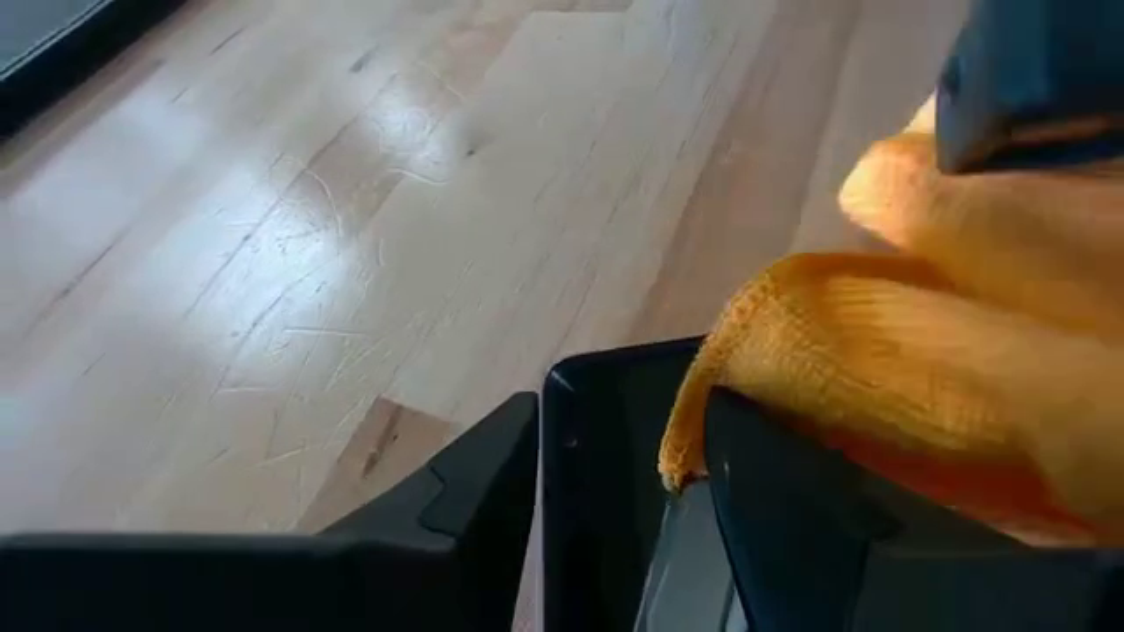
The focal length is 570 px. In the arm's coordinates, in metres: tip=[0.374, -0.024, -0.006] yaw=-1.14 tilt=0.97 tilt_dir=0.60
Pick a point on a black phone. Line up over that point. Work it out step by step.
Black phone: at (606, 474)
Going straight down, the gripper lands at: (623, 432)
Gap right in the picture ≈ -0.004 m
Gap up in the picture ≈ -0.008 m
Picture right, in the arm's axes = (cos(yaw), sin(yaw)) = (cos(-1.14), sin(-1.14)) = (0.418, -0.909)
Picture up, in the arm's axes = (-sin(yaw), cos(yaw)) = (0.909, 0.418)
Move = gap right * picture right + gap up * picture up = -0.004 * (0.418, -0.909) + (-0.008) * (0.909, 0.418) = (-0.009, 0.000) m
Target = tip + move = (0.374, -0.024) + (-0.009, 0.000) = (0.365, -0.024) m
Distance to move = sqrt((-0.009)^2 + 0.000^2) = 0.009 m
Lined up before the move (within 0.02 m)? 0.009 < 0.02, so yes
